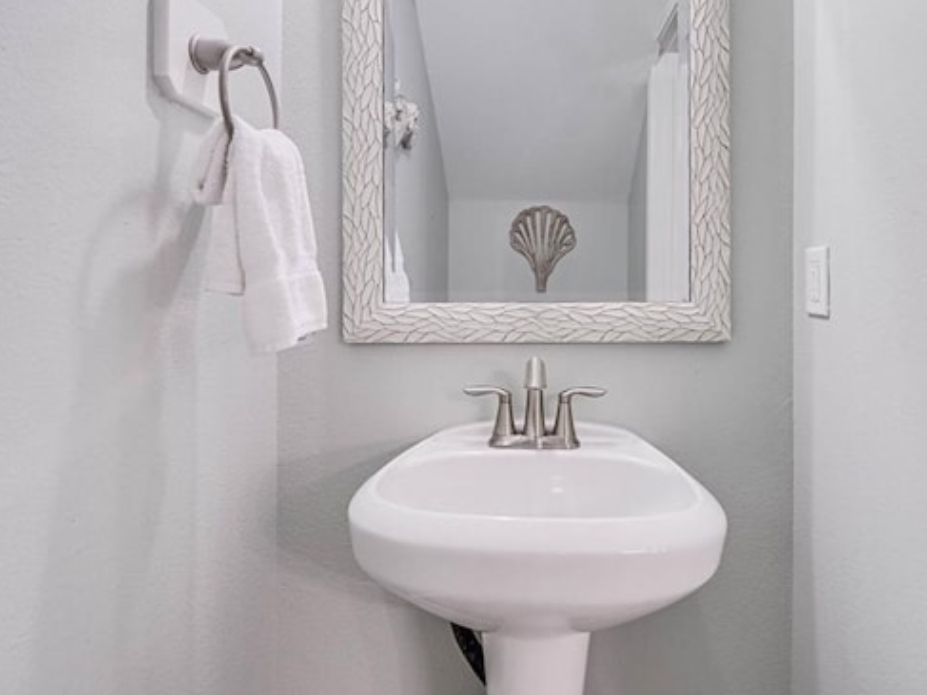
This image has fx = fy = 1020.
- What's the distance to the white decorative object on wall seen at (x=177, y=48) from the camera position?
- approximately 112.6 cm
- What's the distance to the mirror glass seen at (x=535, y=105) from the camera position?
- approximately 153.2 cm
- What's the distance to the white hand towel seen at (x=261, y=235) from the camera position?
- approximately 110.8 cm
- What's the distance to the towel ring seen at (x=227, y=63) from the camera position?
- approximately 114.1 cm
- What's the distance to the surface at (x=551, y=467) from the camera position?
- approximately 137.3 cm
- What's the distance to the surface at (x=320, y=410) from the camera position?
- approximately 149.4 cm
